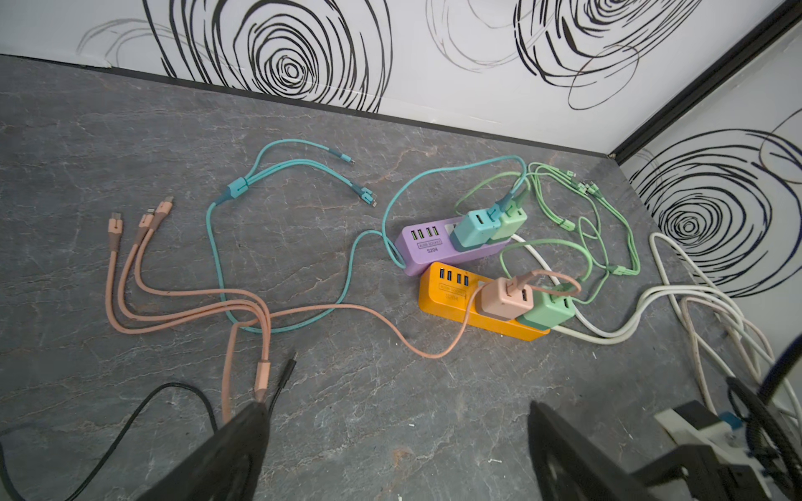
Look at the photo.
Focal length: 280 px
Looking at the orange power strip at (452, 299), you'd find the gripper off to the left in this shot.
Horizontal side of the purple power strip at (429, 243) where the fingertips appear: left
